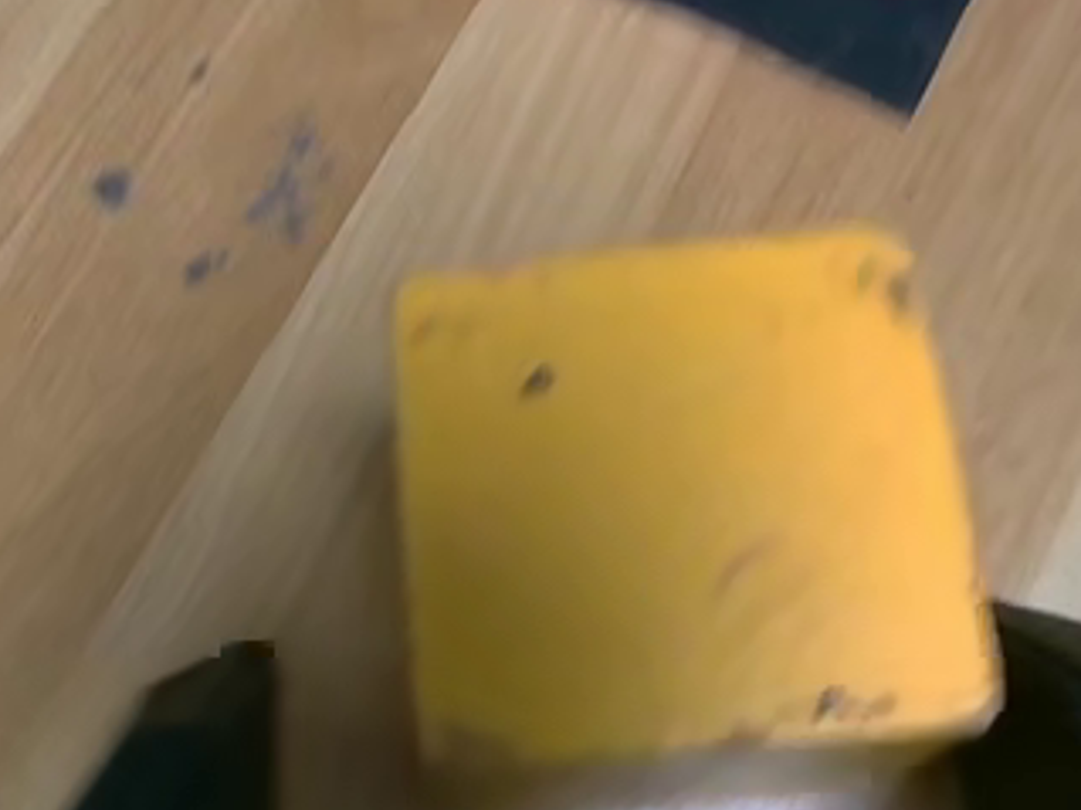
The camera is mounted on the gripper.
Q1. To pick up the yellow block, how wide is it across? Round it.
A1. The physical width of the yellow block comes out to 4 cm.

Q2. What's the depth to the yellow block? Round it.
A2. Seen from the camera, the yellow block lies at a depth of 10 cm.

